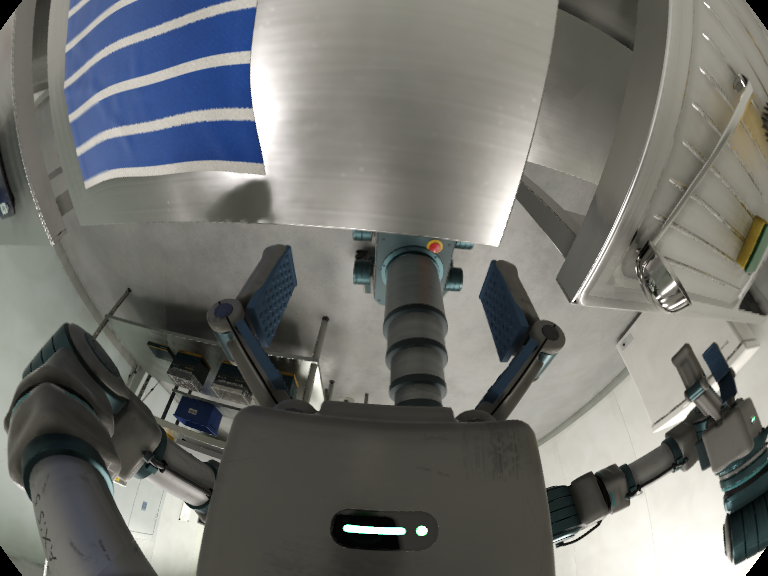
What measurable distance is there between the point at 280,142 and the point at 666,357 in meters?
2.267

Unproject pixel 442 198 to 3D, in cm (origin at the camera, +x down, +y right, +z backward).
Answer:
(-7.8, 5.1, -22.9)

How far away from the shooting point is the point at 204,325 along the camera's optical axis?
1759mm

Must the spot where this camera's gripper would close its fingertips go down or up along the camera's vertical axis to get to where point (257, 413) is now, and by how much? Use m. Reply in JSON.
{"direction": "down", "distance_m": 0.036}

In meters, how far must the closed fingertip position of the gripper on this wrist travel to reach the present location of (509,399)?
0.082

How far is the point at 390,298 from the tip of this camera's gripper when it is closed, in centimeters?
57.4

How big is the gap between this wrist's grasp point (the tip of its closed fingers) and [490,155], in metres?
0.146

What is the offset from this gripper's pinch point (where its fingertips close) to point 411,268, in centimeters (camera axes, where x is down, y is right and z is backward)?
(-4.4, 7.2, -61.7)

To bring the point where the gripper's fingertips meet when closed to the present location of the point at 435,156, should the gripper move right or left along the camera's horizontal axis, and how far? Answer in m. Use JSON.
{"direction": "right", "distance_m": 0.038}

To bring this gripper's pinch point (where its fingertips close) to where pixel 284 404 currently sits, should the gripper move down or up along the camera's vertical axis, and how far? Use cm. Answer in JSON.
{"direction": "down", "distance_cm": 4.0}

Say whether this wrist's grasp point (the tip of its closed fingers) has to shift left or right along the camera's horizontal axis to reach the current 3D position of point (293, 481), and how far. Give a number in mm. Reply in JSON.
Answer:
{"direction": "left", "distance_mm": 20}

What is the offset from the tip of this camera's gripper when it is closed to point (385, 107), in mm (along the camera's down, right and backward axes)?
(-129, -2, -45)

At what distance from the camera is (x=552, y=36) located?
0.124 m

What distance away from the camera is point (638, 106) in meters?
0.137

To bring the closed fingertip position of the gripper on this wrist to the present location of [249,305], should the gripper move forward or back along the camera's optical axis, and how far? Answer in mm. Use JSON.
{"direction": "back", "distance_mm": 41}

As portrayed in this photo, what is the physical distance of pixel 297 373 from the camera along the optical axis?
144.2 cm

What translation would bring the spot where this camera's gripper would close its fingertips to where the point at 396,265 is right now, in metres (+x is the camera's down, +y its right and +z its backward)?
(-0.056, 0.033, -0.658)

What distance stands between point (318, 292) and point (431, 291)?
924 millimetres

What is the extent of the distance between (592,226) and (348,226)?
0.252m

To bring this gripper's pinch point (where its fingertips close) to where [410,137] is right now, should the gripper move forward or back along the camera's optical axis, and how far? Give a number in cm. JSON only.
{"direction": "forward", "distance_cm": 6.0}
